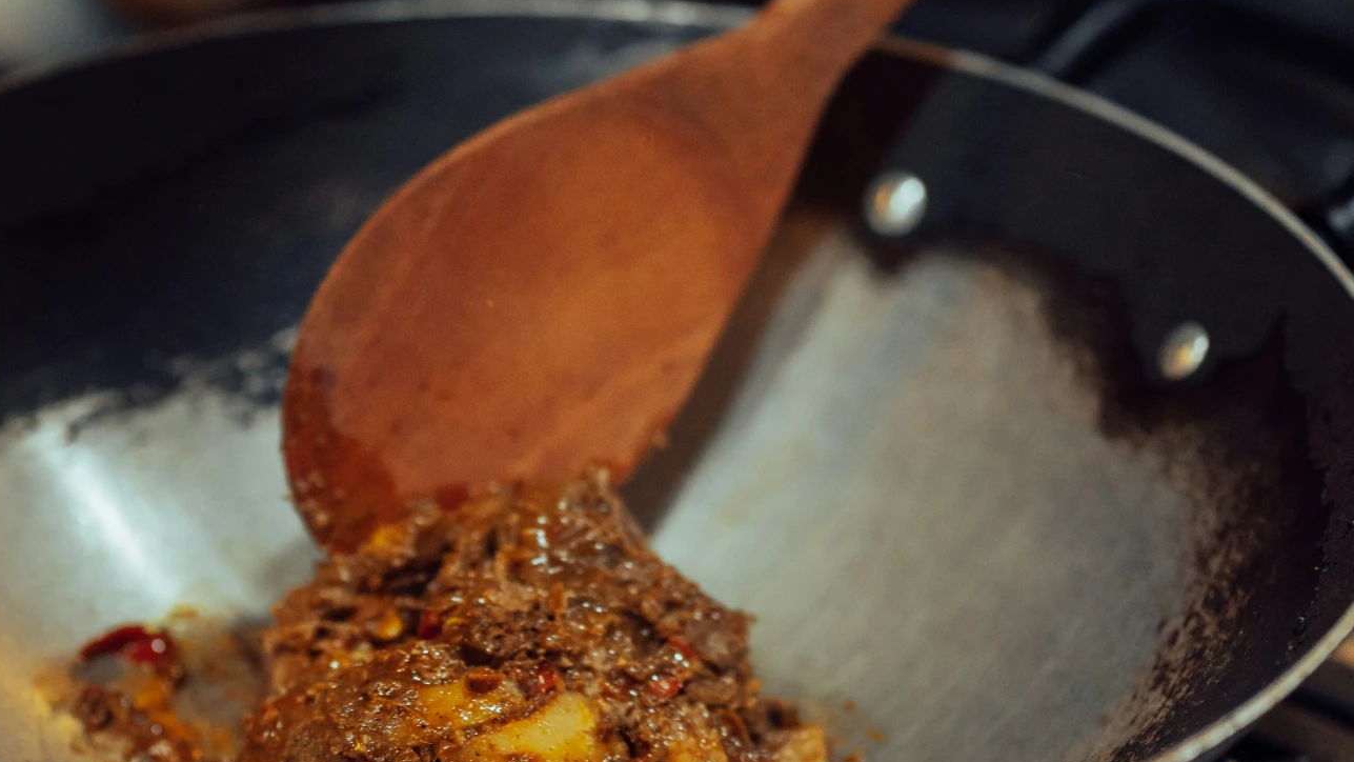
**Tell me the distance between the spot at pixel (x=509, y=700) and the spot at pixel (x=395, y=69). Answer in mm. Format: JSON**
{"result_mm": 179}

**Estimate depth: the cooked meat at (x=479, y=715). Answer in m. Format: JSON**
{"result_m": 0.637}

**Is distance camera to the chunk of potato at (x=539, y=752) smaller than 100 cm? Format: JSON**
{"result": true}

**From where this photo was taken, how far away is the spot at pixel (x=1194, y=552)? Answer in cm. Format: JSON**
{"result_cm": 67.9}

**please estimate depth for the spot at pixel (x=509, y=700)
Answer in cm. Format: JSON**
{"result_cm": 63.8}

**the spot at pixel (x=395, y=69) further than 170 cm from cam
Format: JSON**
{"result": false}

